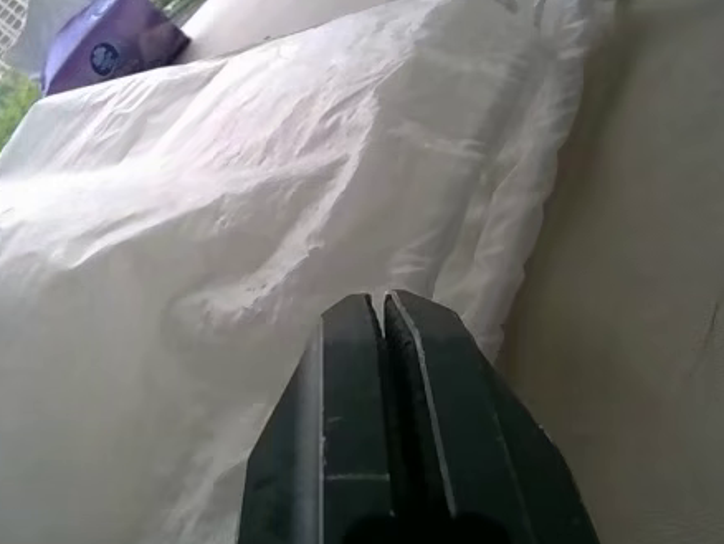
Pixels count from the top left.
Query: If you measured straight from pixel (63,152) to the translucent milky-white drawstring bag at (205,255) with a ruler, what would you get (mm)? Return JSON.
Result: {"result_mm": 117}
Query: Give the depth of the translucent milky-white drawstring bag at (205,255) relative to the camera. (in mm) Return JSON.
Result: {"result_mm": 136}
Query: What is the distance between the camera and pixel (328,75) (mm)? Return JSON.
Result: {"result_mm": 164}
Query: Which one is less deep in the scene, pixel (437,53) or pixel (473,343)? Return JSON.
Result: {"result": "pixel (473,343)"}
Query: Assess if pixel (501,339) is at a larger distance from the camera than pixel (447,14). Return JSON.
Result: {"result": false}
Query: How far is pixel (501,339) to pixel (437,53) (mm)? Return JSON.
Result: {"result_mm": 70}
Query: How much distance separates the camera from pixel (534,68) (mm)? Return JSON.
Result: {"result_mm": 149}
